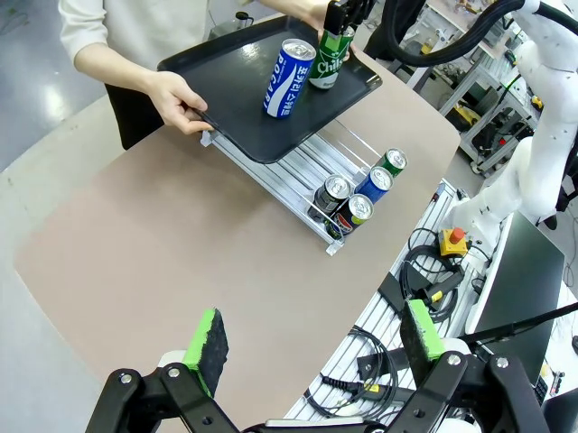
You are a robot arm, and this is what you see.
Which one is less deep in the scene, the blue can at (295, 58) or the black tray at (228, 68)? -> blue can
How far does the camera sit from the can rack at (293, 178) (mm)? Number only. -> 719
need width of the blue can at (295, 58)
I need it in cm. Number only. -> 5.4
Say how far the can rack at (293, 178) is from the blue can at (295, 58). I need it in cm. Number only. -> 30.7
